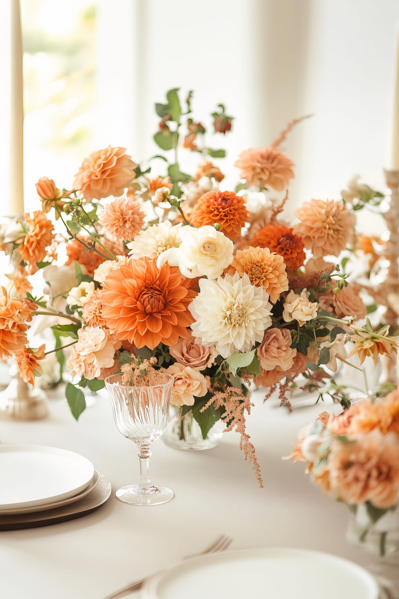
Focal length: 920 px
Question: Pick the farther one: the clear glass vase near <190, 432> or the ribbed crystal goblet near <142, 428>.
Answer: the clear glass vase

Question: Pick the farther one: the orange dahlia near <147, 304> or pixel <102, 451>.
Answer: pixel <102, 451>

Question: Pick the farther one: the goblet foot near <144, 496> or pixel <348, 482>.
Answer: the goblet foot near <144, 496>

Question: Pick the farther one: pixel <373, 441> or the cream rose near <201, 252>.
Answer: the cream rose near <201, 252>

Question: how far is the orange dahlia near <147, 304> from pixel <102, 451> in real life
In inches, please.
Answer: 12.1in or so.

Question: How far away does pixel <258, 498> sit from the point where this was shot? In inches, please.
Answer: The camera is 46.1in from pixel <258, 498>.

